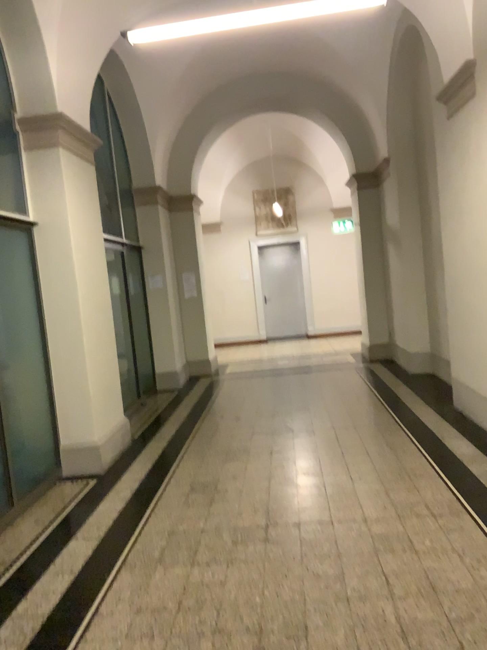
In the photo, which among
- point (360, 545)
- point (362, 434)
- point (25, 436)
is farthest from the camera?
point (362, 434)

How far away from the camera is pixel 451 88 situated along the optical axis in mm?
4801

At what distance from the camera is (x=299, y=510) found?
11.4ft

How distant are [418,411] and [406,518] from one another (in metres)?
1.86

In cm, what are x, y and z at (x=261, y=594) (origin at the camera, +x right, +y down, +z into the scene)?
(9, 131, 258)

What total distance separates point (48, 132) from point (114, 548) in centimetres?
326

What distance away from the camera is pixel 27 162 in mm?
4480

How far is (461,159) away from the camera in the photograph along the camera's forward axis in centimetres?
464

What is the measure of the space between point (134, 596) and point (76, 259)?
2.88 metres

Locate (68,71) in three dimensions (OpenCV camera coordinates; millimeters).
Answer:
(-1458, -2067, 4559)

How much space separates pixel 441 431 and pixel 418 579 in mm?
2018

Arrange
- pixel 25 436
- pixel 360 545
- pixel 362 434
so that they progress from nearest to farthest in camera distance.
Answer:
pixel 360 545
pixel 25 436
pixel 362 434

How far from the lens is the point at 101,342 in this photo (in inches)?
194

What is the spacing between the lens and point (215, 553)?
303 centimetres

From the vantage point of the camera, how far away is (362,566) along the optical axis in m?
2.78

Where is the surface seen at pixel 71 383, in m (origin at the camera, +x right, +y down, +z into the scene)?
(-1.47, 0.56, 4.66)

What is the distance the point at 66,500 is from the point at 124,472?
24.3 inches

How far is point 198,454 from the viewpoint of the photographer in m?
4.89

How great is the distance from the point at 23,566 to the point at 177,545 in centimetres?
87

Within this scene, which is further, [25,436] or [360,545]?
[25,436]

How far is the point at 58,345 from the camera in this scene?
182 inches
